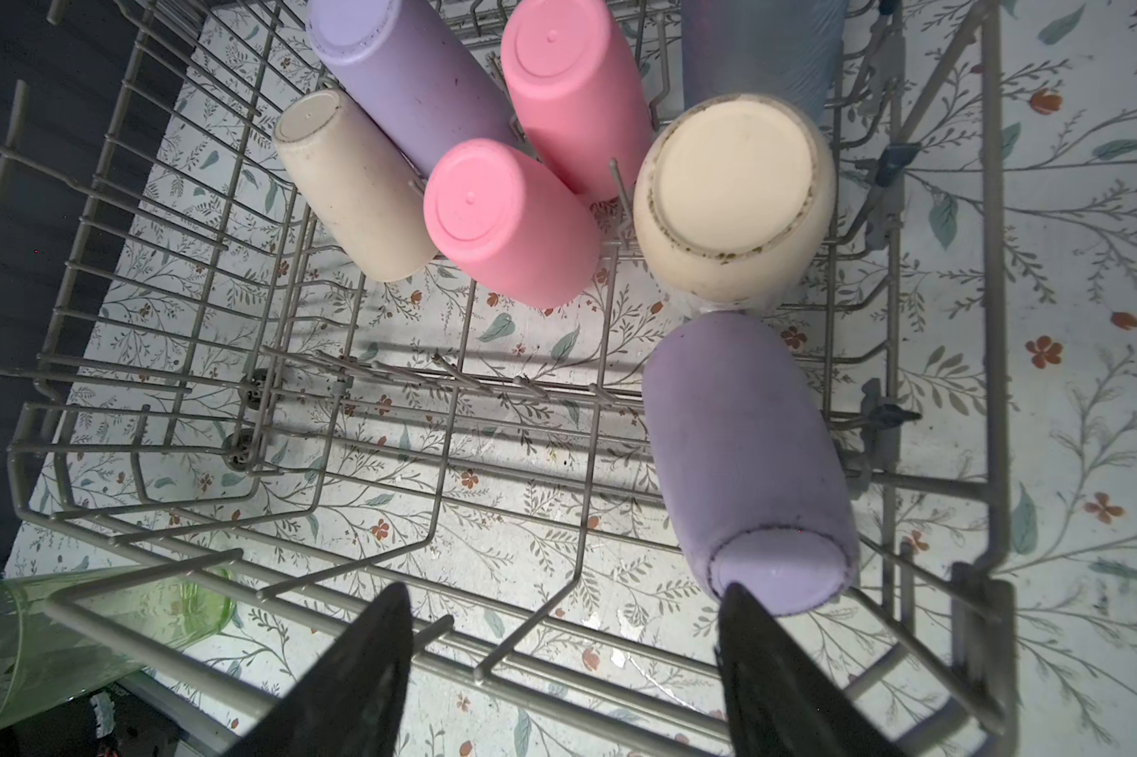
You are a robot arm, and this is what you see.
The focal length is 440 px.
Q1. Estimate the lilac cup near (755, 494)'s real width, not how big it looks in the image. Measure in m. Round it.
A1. 0.06 m

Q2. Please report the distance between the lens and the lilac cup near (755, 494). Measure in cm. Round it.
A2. 14 cm

